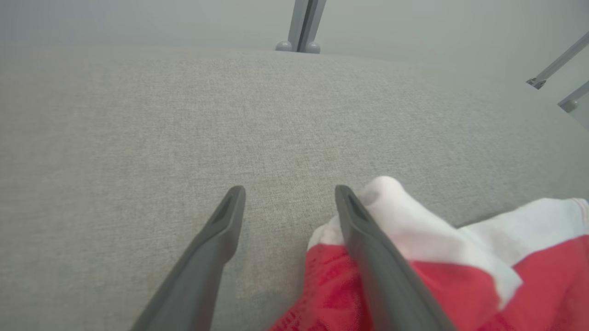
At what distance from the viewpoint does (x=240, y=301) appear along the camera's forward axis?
111 mm

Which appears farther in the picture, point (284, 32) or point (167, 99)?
point (284, 32)

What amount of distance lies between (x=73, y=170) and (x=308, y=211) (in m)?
0.144

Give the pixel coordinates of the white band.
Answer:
(405, 220)

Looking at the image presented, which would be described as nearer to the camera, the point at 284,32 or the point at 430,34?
the point at 284,32

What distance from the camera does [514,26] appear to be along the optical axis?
0.620 m

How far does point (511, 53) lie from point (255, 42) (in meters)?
0.838

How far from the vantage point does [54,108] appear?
153 millimetres

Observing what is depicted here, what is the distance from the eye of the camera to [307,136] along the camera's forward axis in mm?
183

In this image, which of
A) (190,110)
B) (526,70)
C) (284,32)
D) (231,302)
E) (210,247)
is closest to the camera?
(210,247)

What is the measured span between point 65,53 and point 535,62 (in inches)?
49.47

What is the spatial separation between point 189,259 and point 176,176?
0.283ft

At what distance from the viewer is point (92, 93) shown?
0.550 feet

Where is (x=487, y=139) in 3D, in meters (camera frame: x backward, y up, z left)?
(-0.244, 0.040, -0.213)

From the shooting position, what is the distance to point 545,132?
29.9cm

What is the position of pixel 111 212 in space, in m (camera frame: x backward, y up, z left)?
(-0.120, -0.020, 0.101)

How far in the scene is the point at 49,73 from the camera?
0.566 ft

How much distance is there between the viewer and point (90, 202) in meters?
0.121
